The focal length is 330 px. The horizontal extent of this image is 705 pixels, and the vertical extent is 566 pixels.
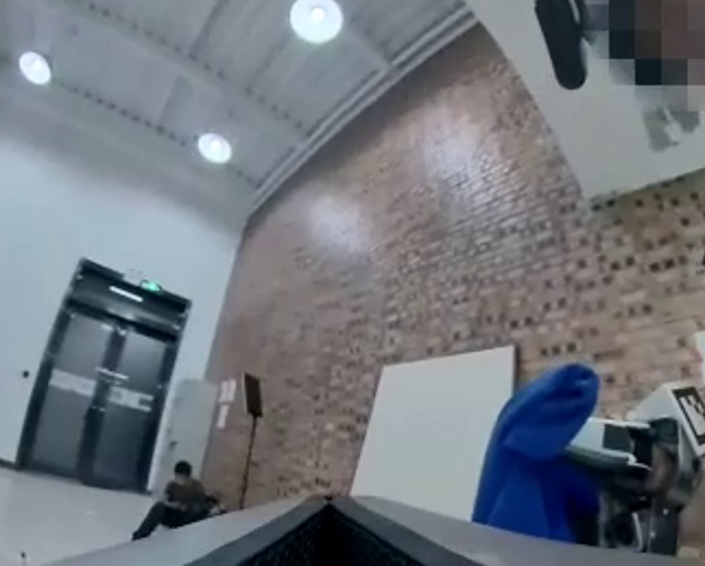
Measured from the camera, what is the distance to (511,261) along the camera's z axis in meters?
1.861

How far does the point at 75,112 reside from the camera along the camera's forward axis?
4.514 metres

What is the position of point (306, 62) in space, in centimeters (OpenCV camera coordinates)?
(-60.8, -322.4, 444.1)

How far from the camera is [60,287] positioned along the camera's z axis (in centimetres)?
386.9

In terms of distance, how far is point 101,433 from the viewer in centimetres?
371.8

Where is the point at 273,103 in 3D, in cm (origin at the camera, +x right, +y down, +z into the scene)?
(-122.4, -295.1, 509.4)

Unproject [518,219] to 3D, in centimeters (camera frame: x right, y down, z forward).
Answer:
(100.6, -40.2, 194.1)

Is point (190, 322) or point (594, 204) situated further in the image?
point (190, 322)

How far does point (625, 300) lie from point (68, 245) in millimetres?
6252

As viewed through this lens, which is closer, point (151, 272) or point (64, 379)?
point (64, 379)

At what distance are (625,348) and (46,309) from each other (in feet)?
19.942

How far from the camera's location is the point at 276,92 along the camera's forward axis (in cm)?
490.7

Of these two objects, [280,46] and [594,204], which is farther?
[280,46]

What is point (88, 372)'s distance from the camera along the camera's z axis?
3.864 m

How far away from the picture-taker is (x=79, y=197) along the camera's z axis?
4371 millimetres

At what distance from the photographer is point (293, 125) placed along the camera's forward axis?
5396mm

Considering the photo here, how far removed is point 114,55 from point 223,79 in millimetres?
1847

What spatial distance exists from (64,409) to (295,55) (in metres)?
6.037

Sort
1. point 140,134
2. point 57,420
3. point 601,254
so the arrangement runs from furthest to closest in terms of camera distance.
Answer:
point 140,134 > point 57,420 > point 601,254

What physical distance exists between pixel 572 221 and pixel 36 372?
19.664 ft

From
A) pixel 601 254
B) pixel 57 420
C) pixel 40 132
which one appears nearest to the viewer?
pixel 601 254

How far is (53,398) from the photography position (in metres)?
3.403

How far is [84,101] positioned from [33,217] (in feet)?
8.090
